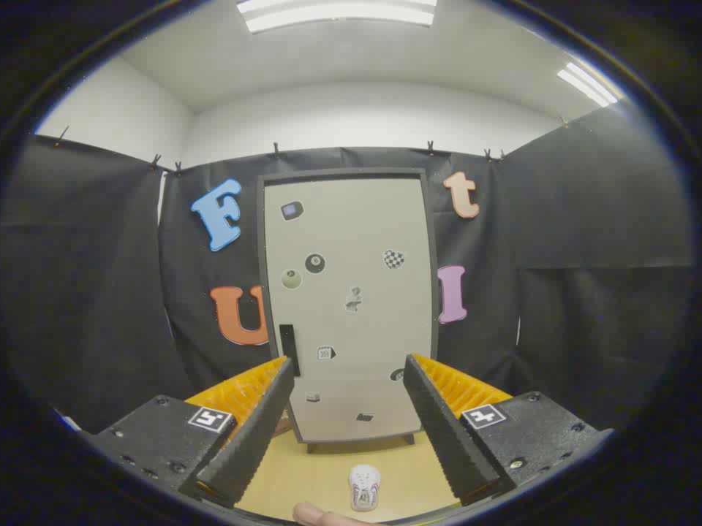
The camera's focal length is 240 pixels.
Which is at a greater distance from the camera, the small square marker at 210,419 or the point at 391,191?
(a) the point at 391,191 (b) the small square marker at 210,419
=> a
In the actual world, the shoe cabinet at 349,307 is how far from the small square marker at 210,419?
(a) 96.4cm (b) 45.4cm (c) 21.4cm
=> b
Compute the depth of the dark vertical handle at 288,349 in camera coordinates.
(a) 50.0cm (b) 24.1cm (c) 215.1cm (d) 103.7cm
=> a
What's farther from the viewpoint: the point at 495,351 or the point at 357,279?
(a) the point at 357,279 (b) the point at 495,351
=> b
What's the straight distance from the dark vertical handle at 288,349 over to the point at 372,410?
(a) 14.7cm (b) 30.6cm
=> b
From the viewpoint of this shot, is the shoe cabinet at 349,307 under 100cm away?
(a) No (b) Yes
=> b
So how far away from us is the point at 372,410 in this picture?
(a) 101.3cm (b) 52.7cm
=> b
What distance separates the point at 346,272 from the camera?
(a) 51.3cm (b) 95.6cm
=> a
